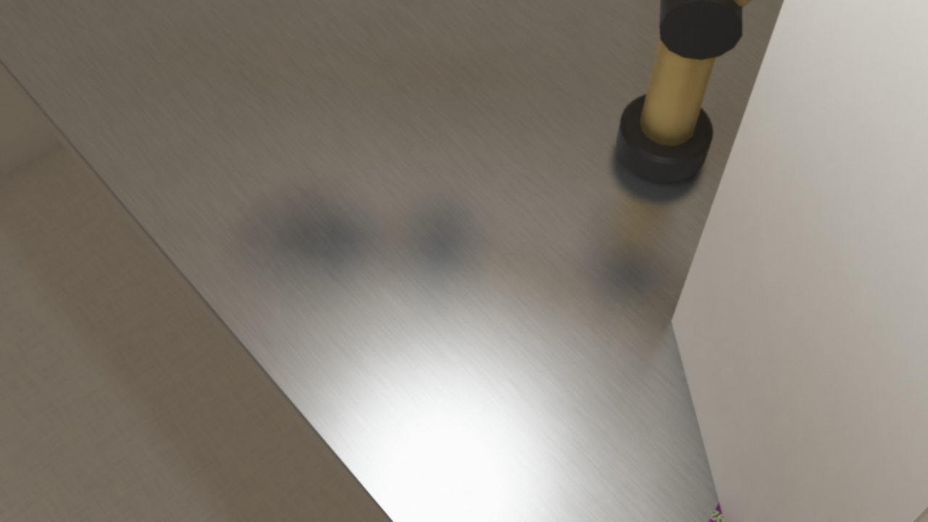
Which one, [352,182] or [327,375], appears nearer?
[327,375]

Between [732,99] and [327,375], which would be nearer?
[327,375]

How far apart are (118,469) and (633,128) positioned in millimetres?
1179

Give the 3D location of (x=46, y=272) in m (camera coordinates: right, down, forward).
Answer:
(-0.743, 0.020, 2.112)

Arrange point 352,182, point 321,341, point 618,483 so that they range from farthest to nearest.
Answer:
point 352,182 > point 321,341 > point 618,483

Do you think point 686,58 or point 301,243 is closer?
point 686,58

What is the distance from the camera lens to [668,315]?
102.4 centimetres

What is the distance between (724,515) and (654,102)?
362 millimetres

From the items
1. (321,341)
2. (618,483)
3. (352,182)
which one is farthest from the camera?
(352,182)

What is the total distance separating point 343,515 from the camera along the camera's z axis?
1.882m

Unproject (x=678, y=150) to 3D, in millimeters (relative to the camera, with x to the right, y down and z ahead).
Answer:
(194, -100, 1079)

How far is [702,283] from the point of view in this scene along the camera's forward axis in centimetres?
92.1

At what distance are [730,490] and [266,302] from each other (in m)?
0.413

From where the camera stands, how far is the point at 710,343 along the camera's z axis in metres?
0.914

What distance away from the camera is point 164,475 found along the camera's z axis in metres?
1.909

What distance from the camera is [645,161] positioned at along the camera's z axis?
108.1 centimetres

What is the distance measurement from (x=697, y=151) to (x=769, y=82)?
340mm

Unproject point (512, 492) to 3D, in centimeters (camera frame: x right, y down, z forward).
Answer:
(3.8, 18.1, 93.1)

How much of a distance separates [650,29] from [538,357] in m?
0.401

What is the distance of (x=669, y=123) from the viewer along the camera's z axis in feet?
3.465

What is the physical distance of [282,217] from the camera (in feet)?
3.501

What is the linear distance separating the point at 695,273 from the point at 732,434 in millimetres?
132

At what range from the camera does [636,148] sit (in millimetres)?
1081
